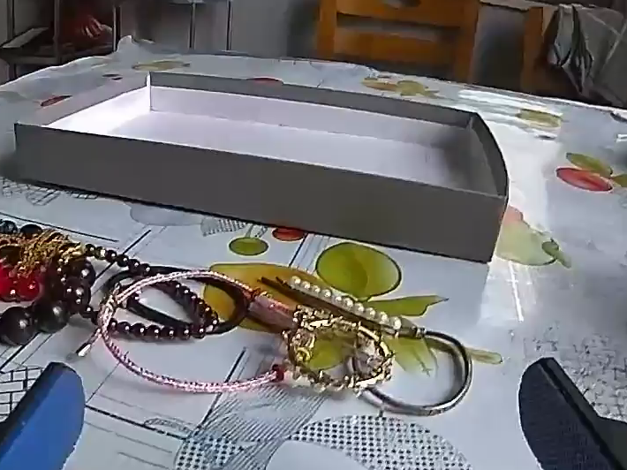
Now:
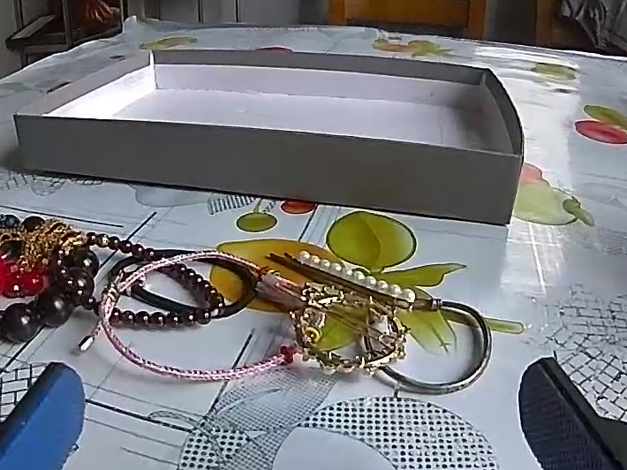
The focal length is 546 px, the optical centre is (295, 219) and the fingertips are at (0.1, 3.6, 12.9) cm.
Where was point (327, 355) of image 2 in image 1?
[317, 373]
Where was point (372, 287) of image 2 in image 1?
[360, 313]
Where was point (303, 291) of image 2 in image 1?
[294, 313]
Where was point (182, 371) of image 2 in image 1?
[178, 381]
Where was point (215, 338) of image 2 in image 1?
[208, 353]
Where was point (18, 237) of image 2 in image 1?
[16, 243]
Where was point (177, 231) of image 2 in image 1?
[171, 250]
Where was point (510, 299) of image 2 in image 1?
[490, 331]
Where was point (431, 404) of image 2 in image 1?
[414, 424]
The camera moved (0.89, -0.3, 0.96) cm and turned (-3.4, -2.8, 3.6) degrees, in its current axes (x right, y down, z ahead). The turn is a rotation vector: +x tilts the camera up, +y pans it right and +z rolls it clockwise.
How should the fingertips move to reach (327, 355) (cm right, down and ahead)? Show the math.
Match in image 1: (317, 373)
Lens distortion: small
Corrected for the turn = (317, 373) rotated by (3.4, 2.8, -3.6) degrees = (352, 337)
Shift in x = 352 - 327 = 25 px
Pixels from centre = 352 - 295 = 57 px
Depth = (focal length × move right - pixels from centre × move ahead) / shift = (546 × 0.89 - 57 × 0.96) / 25 = (485.94 - 54.72) / 25 = 431.22 / 25 = 17.2 cm
Right of the camera = (x - centre x) × depth / focal length = (327 - 295) × 17.2 / 546 = 1.0 cm
Down from the camera = (y - centre y) × depth / focal length = (355 - 219) × 17.2 / 546 = 4.3 cm
From the fingertips = (right, down, depth) - fingertips = (1.0, 4.3, 17.2) - (0.1, 3.6, 12.9) = (0.9, 0.7, 4.3) cm
Between the fingers? no
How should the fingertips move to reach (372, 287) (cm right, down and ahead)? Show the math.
Match in image 1: (360, 313)
Lens distortion: small
Corrected for the turn = (360, 313) rotated by (3.4, 2.8, -3.6) degrees = (391, 275)
Shift in x = 391 - 372 = 19 px
Pixels from centre = 391 - 295 = 96 px
Depth = (focal length × move right - pixels from centre × move ahead) / shift = (546 × 0.89 - 96 × 0.96) / 19 = (485.94 - 92.16) / 19 = 393.78 / 19 = 20.7 cm
Right of the camera = (x - centre x) × depth / focal length = (372 - 295) × 20.7 / 546 = 2.9 cm
Down from the camera = (y - centre y) × depth / focal length = (287 - 219) × 20.7 / 546 = 2.6 cm
From the fingertips = (right, down, depth) - fingertips = (2.9, 2.6, 20.7) - (0.1, 3.6, 12.9) = (2.8, -1.0, 7.8) cm
Between the fingers? no
